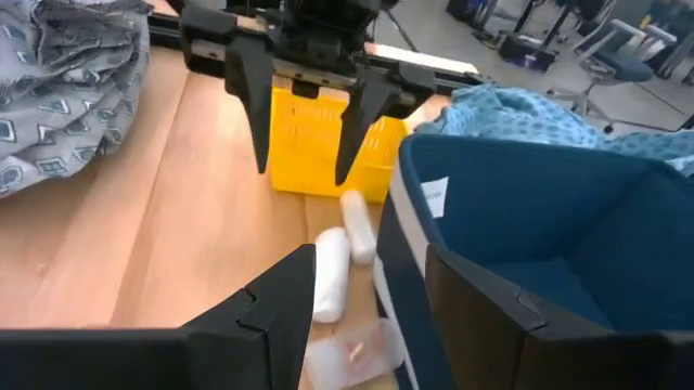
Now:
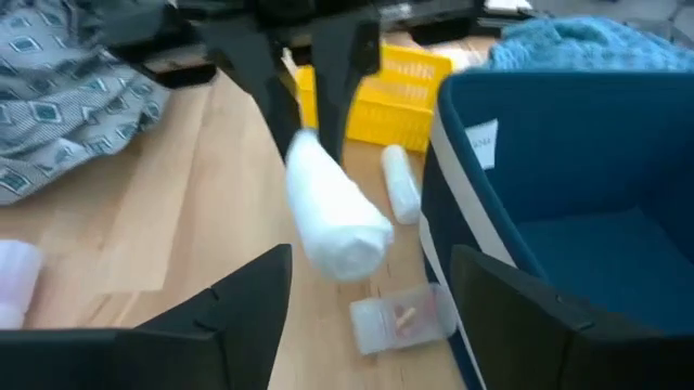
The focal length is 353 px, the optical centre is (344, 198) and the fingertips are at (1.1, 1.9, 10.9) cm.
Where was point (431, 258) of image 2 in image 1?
[382, 295]
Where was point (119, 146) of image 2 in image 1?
[75, 169]
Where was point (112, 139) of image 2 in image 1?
[68, 161]
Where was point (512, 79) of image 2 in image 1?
[463, 144]
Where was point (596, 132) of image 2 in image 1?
[528, 192]
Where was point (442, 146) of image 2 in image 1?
[400, 196]
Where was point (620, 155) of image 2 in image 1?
[547, 212]
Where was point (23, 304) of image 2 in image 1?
out of view
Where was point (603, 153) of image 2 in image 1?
[533, 210]
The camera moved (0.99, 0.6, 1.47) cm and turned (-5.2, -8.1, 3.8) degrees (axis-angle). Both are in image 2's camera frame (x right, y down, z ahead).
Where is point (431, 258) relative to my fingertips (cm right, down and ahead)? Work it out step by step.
Same point in image 1: (382, 295)
Lens distortion: small
Without the rotation = (382, 295) rotated by (5.2, 8.1, -3.8) degrees = (438, 259)
Parallax in x = 438 - 431 = 7 px, too small to triangulate
Depth ~ 25.2 cm
Right of the camera = (x - centre x) * depth / focal length = (431 - 344) * 25.2 / 353 = 6.2 cm
Down from the camera = (y - centre y) * depth / focal length = (258 - 198) * 25.2 / 353 = 4.3 cm
From the fingertips = (right, down, depth) - fingertips = (6.2, 4.3, 25.2) - (1.1, 1.9, 10.9) = (5.1, 2.4, 14.3) cm
Between the fingers? no
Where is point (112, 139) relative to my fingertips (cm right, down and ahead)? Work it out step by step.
Same point in image 1: (68, 161)
Lens distortion: small
Without the rotation = (68, 161) rotated by (5.2, 8.1, -3.8) degrees = (136, 149)
Parallax in x = 136 - 112 = 24 px
Pixels from centre = 136 - 344 = -208 px
Depth = (focal length * move right - pixels from centre * move ahead) / parallax = (353 * 0.99 - (-208) * 1.47) / 24 = (349.47 - (-305.76)) / 24 = 655.23 / 24 = 27.3 cm
Right of the camera ~ -18.2 cm
Down from the camera ~ -4.6 cm
From the fingertips = (right, down, depth) - fingertips = (-18.2, -4.6, 27.3) - (1.1, 1.9, 10.9) = (-19.3, -6.5, 16.4) cm
Between the fingers? no
